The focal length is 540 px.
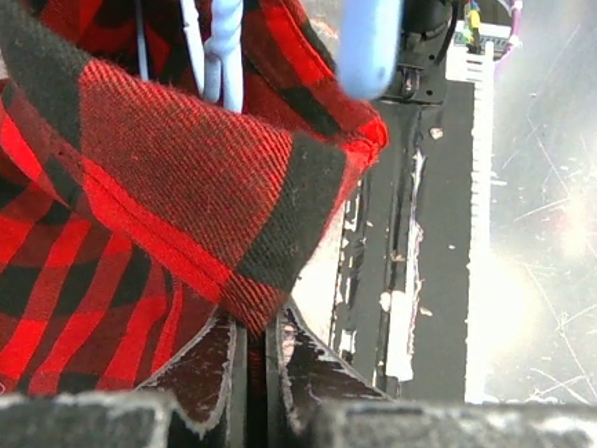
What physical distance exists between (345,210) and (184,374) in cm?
41.2

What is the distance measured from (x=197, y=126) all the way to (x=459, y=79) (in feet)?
1.598

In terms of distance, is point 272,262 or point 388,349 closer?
point 272,262

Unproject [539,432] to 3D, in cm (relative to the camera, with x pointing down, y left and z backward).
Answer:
(1.3, -1.5, -3.4)

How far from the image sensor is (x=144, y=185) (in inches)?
4.10

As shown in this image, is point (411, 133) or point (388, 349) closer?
point (388, 349)

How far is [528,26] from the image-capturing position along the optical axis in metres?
0.554

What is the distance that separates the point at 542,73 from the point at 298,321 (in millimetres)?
518

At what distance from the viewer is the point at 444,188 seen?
0.497 metres

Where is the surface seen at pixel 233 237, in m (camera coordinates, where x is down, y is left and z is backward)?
(0.003, 0.013, -0.105)

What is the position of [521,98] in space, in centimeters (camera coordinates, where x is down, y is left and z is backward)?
(-12.1, -21.5, -53.0)

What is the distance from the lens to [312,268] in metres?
0.471

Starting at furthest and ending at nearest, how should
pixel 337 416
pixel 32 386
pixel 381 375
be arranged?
pixel 381 375 → pixel 32 386 → pixel 337 416

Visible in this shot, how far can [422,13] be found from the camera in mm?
487

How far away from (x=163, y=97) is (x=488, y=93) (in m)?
0.493

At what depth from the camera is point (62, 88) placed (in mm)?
98

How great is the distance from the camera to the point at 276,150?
0.319 ft

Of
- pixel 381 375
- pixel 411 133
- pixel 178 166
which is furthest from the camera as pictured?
pixel 411 133

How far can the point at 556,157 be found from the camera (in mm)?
512

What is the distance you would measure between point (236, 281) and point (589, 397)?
44.0cm

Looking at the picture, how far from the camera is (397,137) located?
1.674 feet

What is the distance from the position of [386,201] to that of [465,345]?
0.139 meters

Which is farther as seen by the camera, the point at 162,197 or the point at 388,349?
the point at 388,349
